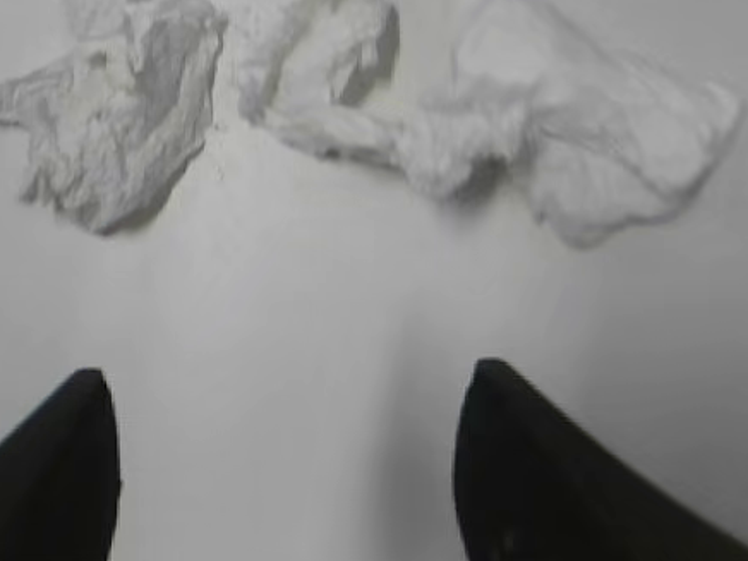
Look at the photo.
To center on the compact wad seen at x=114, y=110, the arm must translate left.
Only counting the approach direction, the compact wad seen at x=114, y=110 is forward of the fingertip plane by 159 millimeters.
